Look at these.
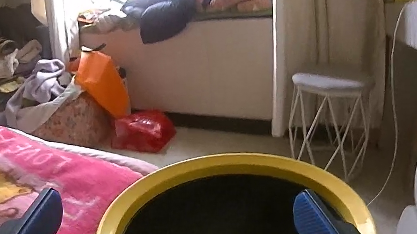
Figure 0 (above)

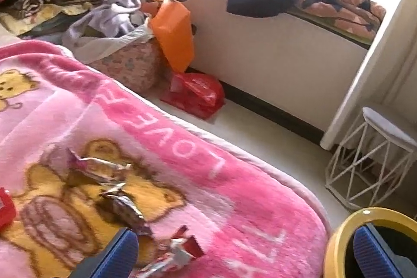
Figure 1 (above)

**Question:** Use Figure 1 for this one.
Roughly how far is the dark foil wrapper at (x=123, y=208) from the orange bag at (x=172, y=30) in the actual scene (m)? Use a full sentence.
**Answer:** Measured point to point, the dark foil wrapper at (x=123, y=208) and the orange bag at (x=172, y=30) are 1.3m apart.

